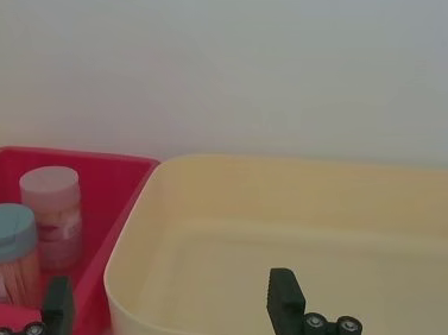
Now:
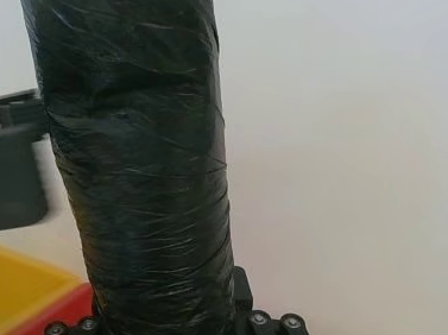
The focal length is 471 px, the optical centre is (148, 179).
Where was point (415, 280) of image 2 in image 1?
[248, 97]
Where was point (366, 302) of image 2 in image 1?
[217, 121]
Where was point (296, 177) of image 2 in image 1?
[151, 30]
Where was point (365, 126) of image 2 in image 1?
out of view
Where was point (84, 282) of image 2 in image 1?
out of view
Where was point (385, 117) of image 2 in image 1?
out of view
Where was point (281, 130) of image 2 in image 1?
out of view
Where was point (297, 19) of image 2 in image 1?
out of view
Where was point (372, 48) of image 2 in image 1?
out of view
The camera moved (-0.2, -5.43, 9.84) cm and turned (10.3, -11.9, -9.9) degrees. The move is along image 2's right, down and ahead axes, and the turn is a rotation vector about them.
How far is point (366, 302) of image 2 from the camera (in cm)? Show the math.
Same point in image 1: (217, 121)
Lens distortion: small
Without the rotation = (217, 121) rotated by (-10.3, 11.9, 9.9) degrees = (323, 227)
Disparity in y = 227 - 302 = -75 px
Pixels from centre = 227 - 179 = 48 px
Depth = (focal length * move down - pixels from centre * move ahead) / disparity = (471 * (-5.43) - 48 * 9.84) / (-75) = (-2557.53 - 472.32) / (-75) = -3029.85 / (-75) = 40.4 cm
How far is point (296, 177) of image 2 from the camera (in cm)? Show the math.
Same point in image 1: (151, 30)
Lens distortion: small
Without the rotation = (151, 30) rotated by (-10.3, 11.9, 9.9) degrees = (266, 127)
Disparity in y = 127 - 177 = -50 px
Pixels from centre = 127 - 179 = -52 px
Depth = (focal length * move down - pixels from centre * move ahead) / disparity = (471 * (-5.43) - (-52) * 9.84) / (-50) = (-2557.53 - (-511.68)) / (-50) = -2045.85 / (-50) = 40.9 cm
